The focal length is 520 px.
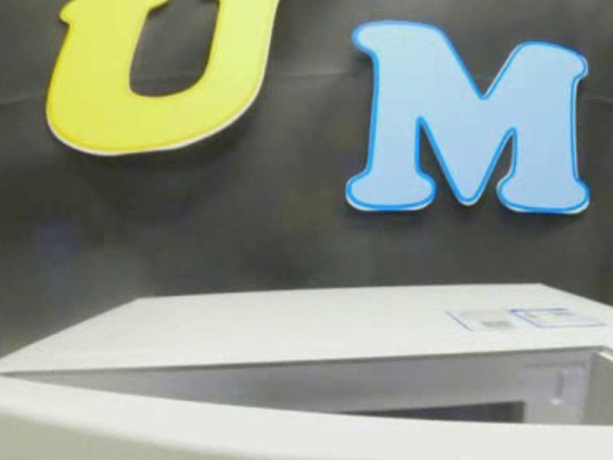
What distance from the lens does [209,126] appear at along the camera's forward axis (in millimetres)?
672

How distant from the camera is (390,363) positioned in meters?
0.224

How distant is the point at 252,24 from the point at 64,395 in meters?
0.648

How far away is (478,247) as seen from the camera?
2.352 feet

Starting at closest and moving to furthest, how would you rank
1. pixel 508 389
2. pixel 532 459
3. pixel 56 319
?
pixel 532 459 → pixel 508 389 → pixel 56 319

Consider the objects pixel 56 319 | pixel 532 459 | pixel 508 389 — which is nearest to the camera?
pixel 532 459

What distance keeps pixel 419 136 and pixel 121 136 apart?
16.18 inches

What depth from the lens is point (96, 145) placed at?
65.2 centimetres

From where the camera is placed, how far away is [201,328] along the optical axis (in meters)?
0.307

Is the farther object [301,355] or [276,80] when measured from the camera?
[276,80]

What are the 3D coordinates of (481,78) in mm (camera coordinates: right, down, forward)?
(241, -271, 715)

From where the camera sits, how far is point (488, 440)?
0.126m

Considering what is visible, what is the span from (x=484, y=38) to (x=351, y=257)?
43.6 centimetres

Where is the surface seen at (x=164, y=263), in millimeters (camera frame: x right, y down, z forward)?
(-191, 41, 668)

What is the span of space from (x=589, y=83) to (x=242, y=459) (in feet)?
2.751

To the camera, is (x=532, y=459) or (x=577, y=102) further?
(x=577, y=102)

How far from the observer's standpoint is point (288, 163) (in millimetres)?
688

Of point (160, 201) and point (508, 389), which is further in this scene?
point (160, 201)

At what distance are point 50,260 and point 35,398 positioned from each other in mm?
526

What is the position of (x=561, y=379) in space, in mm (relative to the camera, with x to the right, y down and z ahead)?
(130, 85, 226)

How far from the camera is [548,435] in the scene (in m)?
0.124

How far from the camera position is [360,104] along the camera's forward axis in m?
0.698

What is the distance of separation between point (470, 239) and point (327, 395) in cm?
54.9
